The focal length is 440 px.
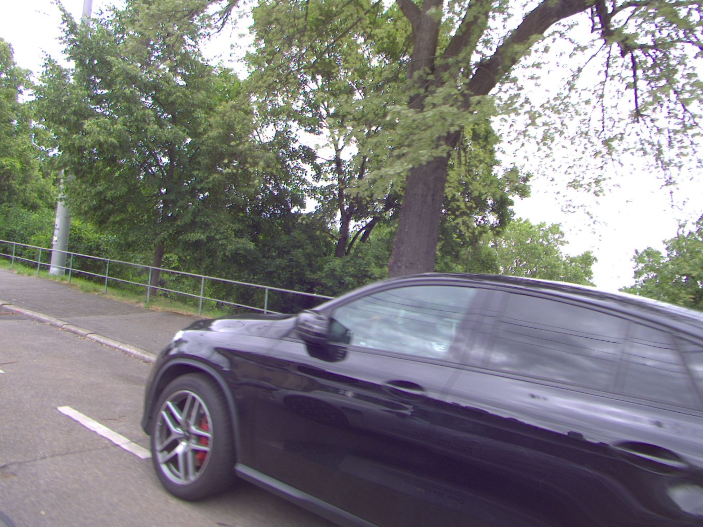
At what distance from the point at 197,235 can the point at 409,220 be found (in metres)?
5.94

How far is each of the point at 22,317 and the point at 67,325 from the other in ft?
4.73

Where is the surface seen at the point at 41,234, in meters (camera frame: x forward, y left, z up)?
(18.69, 12.57, 1.12)

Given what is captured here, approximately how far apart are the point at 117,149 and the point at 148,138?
30.3 inches

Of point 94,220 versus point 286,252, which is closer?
point 94,220

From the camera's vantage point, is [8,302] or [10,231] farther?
[10,231]

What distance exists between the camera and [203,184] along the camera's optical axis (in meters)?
11.0

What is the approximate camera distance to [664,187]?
17.9 ft

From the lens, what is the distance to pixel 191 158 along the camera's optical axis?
13.0m

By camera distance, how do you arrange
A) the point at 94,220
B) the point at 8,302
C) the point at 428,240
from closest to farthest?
the point at 428,240 < the point at 8,302 < the point at 94,220

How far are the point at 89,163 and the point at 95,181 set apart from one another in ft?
2.75

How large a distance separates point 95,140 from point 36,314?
3562mm

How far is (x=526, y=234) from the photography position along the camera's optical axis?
4303 cm

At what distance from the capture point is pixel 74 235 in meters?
18.6

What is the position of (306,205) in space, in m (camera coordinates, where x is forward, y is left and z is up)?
(20.21, 1.99, 2.54)

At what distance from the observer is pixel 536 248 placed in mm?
42127

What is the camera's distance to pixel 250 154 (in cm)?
1113

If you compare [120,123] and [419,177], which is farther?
[120,123]

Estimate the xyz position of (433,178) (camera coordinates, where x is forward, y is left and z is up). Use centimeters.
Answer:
(750, -142, 141)

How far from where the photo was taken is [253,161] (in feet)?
36.0

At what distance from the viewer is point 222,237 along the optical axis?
11.3 metres

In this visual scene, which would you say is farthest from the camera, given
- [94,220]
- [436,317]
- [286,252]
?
[286,252]

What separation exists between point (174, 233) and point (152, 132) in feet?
8.53
